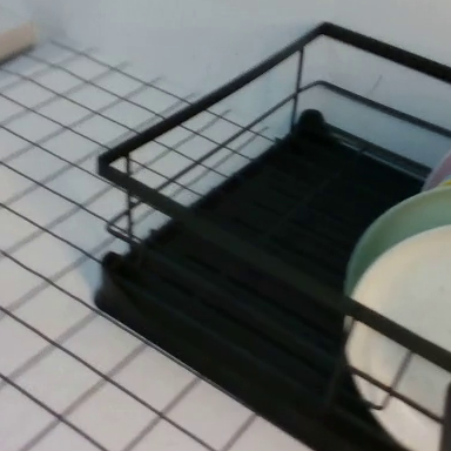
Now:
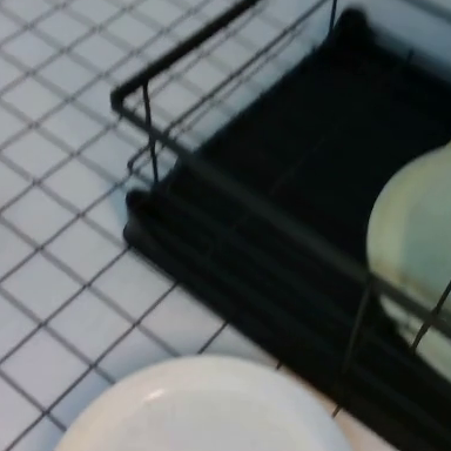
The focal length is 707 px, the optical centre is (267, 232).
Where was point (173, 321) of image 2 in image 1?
[144, 376]
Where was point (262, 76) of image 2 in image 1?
[229, 165]
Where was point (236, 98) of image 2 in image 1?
[205, 181]
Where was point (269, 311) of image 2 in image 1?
[243, 363]
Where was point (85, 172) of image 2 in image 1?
[55, 244]
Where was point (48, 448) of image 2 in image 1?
out of view
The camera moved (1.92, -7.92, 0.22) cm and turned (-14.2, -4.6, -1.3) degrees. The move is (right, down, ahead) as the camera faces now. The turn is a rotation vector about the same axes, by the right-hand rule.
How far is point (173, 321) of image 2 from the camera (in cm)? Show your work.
In image 1: (144, 376)
Lens distortion: small
Without the rotation = (144, 376) rotated by (14.2, 4.6, 1.3) degrees = (203, 196)
Parallax in y = 196 - 321 = -125 px
Pixels from centre = 196 - 232 = -36 px
Depth = (focal length × move down - pixels from centre × move ahead) / parallax = (707 × (-7.92) - (-36) × 0.22) / (-125) = (-5599.44 - (-7.92)) / (-125) = -5591.52 / (-125) = 44.7 cm
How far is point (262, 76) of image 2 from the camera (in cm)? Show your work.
In image 1: (229, 165)
Lens distortion: small
Without the rotation = (229, 165) rotated by (14.2, 4.6, 1.3) degrees = (289, -20)
Parallax in y = -20 - 76 = -96 px
Pixels from centre = -20 - 232 = -252 px
Depth = (focal length × move down - pixels from centre × move ahead) / parallax = (707 × (-7.92) - (-252) × 0.22) / (-96) = (-5599.44 - (-55.44)) / (-96) = -5544 / (-96) = 57.8 cm
